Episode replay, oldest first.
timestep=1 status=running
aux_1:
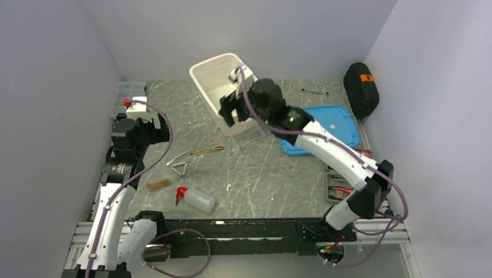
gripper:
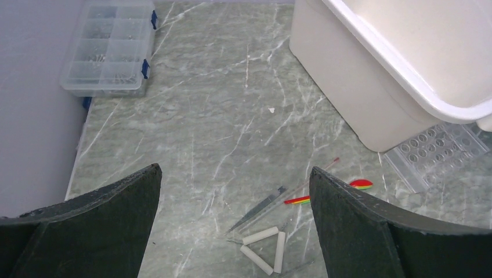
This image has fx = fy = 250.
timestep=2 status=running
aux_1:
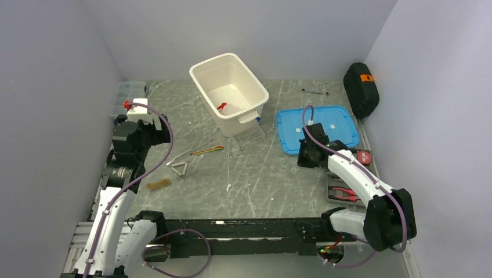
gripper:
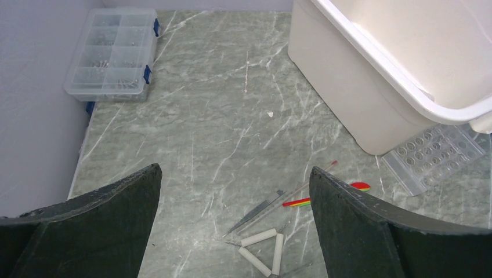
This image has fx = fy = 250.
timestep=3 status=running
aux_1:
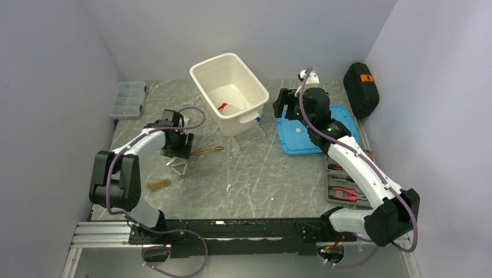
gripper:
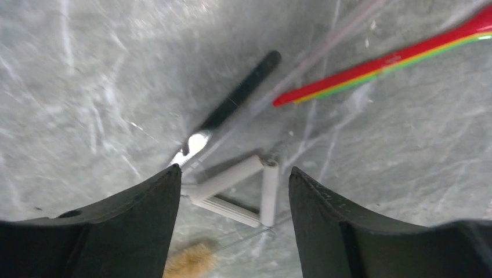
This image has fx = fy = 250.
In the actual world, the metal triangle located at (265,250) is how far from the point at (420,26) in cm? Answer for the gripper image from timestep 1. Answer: around 47.2 centimeters
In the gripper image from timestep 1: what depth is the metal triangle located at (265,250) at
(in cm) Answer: around 36.4 centimeters
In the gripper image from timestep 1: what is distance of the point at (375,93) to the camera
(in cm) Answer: around 33.6 centimeters
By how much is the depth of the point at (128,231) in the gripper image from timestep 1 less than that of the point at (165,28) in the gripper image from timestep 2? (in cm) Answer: 44.0 centimeters
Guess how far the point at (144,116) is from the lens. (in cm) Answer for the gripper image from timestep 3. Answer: around 15.7 centimeters
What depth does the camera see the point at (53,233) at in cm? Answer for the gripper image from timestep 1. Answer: around 6.5 centimeters
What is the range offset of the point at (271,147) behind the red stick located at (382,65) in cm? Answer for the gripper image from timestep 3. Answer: around 3.2 centimeters
